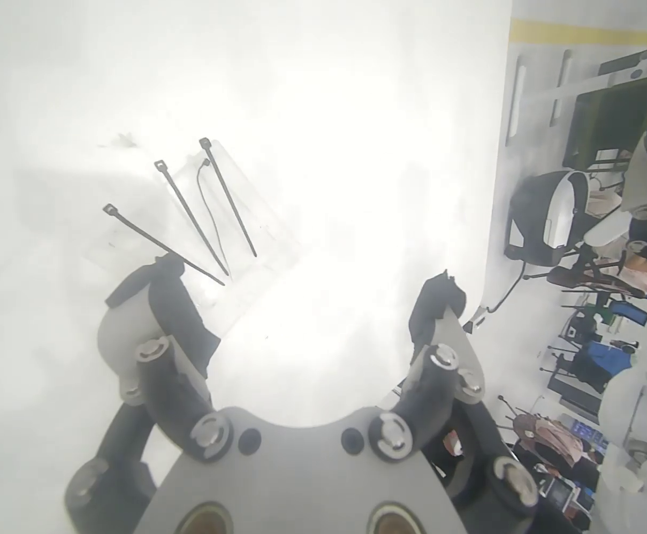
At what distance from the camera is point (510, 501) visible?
0.195ft

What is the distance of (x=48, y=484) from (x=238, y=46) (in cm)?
33.6

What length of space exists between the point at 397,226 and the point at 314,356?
0.19m

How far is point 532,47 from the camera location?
1.60 meters

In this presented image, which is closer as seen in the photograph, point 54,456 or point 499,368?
point 54,456

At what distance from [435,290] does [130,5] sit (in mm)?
224

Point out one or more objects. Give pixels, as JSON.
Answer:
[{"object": "faint clear sheet", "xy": [261, 227]}]

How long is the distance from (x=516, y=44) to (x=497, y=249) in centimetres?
137.5

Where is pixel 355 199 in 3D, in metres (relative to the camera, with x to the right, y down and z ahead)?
(0.032, -0.071, 0.258)

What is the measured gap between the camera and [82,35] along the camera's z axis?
0.12 m

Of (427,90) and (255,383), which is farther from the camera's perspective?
(427,90)

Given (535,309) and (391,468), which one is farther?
(535,309)

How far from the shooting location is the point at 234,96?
170 millimetres

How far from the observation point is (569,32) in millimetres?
1803

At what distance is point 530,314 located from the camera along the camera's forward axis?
3.20 metres

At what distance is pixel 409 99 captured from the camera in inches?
10.58

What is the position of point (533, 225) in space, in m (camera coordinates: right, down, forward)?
(1.601, -0.313, 1.967)

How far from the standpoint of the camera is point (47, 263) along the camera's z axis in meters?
0.13
